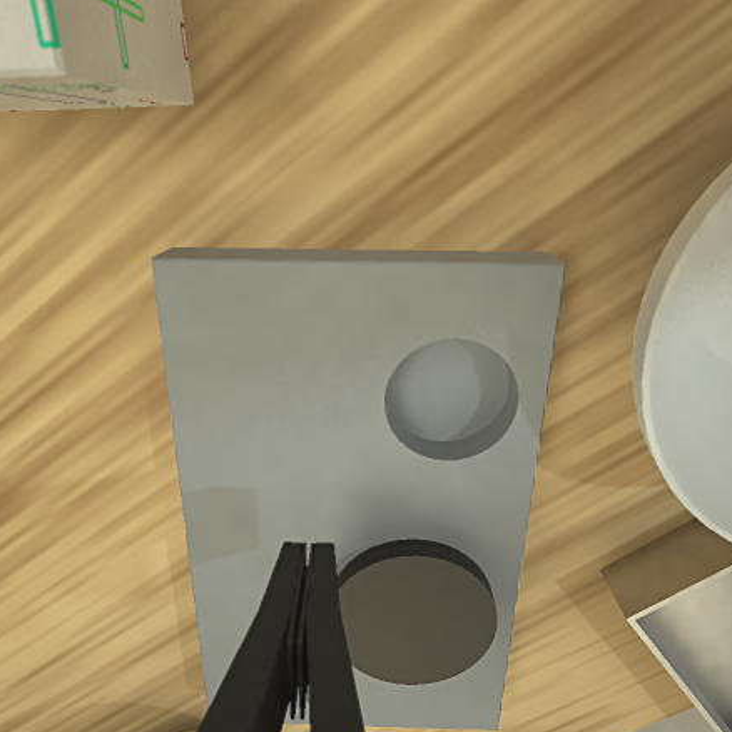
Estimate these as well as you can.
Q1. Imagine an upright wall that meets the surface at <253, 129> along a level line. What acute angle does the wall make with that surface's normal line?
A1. about 0 degrees

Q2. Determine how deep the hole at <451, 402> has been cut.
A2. about 1 centimetre

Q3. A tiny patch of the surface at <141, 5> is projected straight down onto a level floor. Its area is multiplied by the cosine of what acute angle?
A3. about 90 degrees

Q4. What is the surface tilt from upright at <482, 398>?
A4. about 90 degrees

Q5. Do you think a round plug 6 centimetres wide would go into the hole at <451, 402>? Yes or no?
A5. no

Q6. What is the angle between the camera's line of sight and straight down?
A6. about 21 degrees

